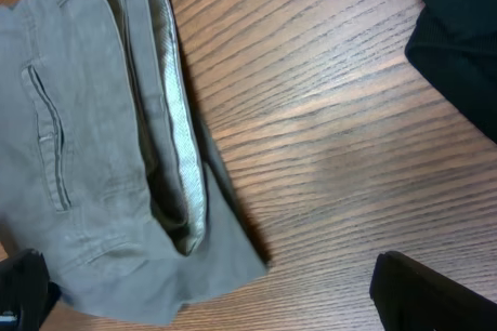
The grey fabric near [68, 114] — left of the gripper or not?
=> yes
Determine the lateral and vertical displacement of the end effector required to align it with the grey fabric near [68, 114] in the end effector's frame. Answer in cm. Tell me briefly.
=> The gripper should go 12cm to the left and 3cm down.
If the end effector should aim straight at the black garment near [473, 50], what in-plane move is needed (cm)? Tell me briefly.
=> Correction is 13cm to the right and 4cm up.
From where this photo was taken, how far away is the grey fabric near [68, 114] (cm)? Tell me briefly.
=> Depth: 29cm.
